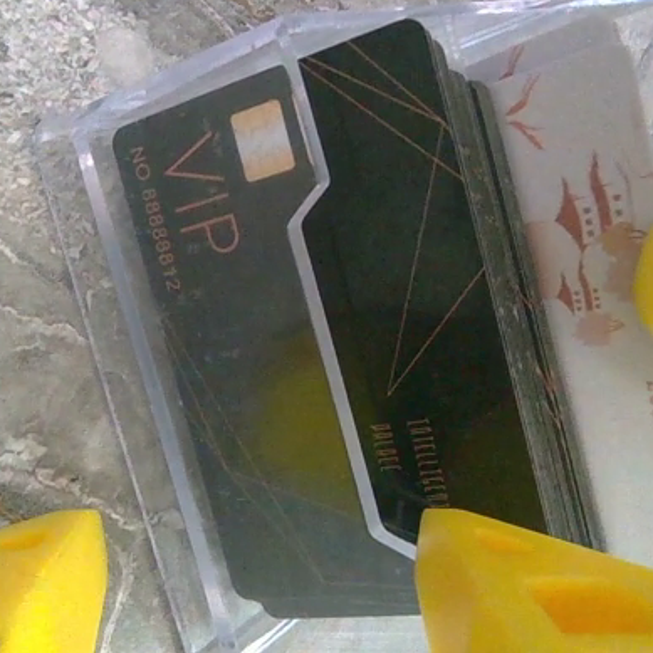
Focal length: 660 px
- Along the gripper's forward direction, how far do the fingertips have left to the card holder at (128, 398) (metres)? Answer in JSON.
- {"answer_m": 0.030}
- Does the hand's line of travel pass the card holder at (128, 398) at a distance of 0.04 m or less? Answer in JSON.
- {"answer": true}
